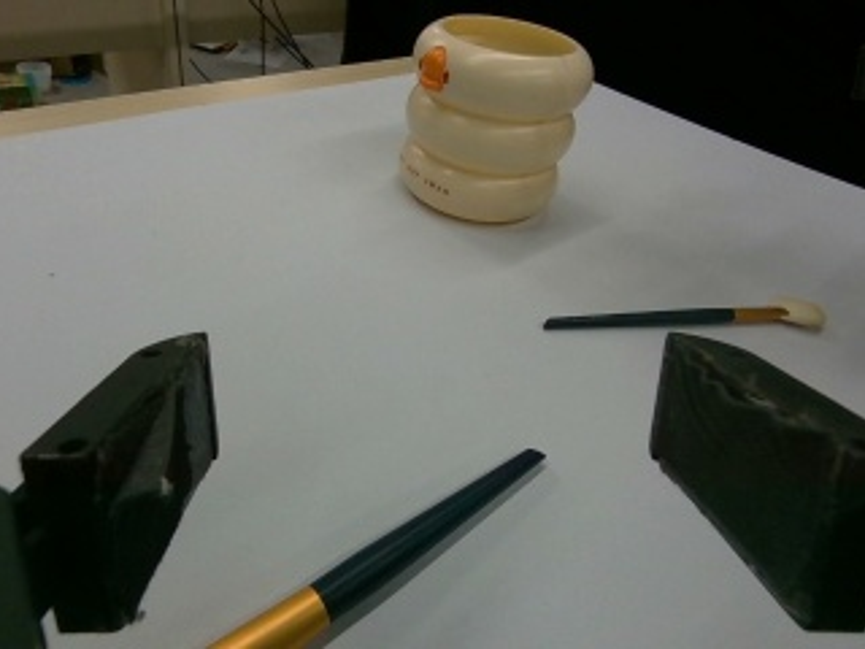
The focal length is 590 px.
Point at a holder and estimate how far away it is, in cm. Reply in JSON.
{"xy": [493, 114], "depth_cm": 31.1}
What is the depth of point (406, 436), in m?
0.23
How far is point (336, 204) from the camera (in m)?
0.36
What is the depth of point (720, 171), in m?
0.48
